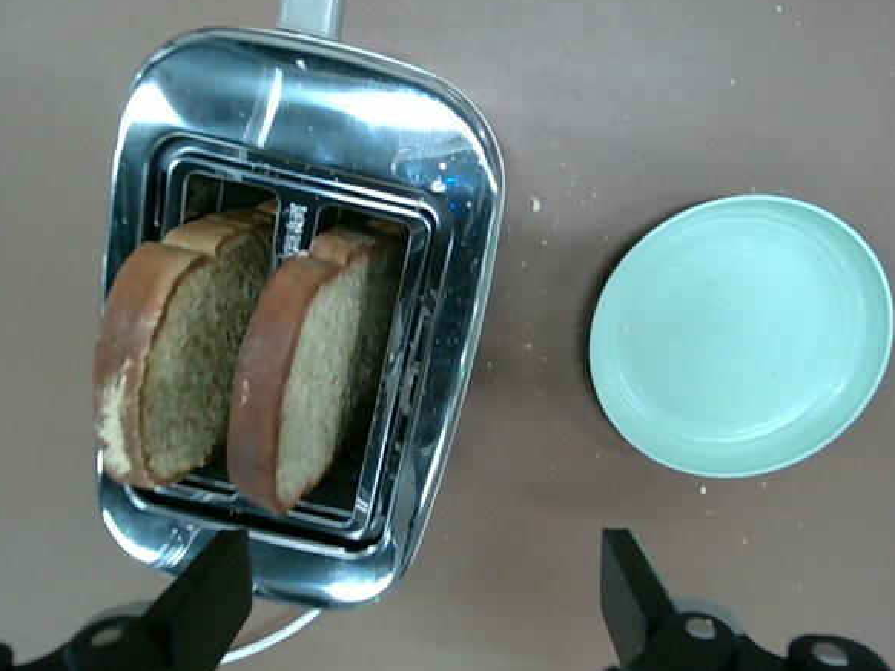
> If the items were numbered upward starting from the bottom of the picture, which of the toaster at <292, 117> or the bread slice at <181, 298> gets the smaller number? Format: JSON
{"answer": "the bread slice"}
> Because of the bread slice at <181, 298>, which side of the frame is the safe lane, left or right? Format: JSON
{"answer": "right"}
